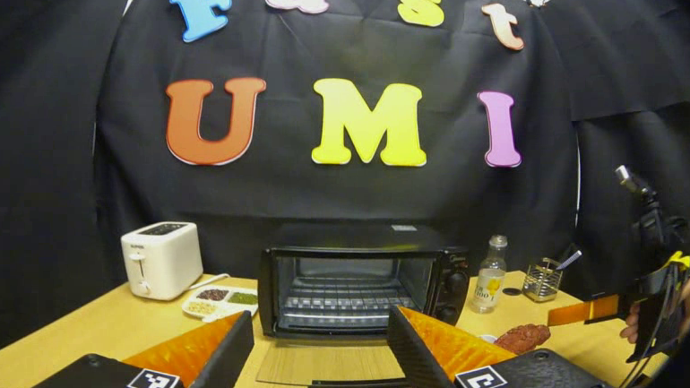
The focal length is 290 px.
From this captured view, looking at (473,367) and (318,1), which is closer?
(473,367)

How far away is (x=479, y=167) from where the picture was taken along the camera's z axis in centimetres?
77.8

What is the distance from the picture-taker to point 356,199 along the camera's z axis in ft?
2.436

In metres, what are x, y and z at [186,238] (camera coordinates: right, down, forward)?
(-0.354, 0.117, 0.568)

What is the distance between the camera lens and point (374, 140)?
0.758 metres

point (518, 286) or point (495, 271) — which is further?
point (518, 286)

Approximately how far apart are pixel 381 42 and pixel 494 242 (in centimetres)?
71.7

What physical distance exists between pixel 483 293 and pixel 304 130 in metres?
0.610

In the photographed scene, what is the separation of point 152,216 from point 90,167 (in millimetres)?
256

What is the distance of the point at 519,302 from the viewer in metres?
0.513

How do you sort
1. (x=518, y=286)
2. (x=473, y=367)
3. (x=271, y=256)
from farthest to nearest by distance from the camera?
(x=518, y=286)
(x=271, y=256)
(x=473, y=367)

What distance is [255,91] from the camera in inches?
27.97

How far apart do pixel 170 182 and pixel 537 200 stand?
1.129 metres

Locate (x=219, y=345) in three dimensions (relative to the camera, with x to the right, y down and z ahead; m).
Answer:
(-0.051, 0.073, 0.097)

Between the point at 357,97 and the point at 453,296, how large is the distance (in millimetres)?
616

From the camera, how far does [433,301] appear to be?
15.72 inches

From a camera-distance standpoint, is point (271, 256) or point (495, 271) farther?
point (495, 271)

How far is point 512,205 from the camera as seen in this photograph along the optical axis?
0.801 metres

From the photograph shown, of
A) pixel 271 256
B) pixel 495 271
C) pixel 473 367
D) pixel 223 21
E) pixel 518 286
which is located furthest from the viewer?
pixel 223 21

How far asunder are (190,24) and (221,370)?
3.310 feet

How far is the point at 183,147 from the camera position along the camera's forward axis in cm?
67.8

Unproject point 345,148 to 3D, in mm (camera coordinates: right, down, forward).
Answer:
(2, -137, 748)

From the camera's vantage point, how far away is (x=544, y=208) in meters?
0.808
